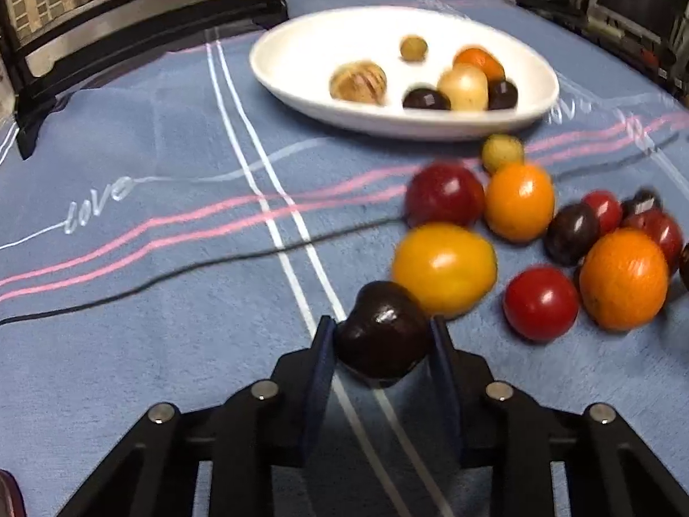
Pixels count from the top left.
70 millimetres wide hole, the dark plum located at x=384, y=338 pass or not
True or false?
true
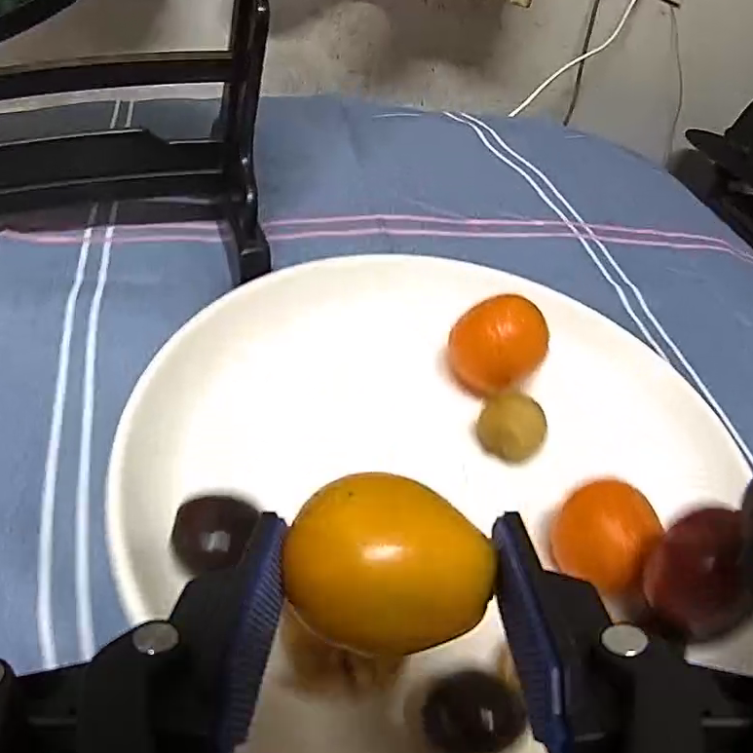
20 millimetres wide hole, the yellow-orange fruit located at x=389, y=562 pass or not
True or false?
false
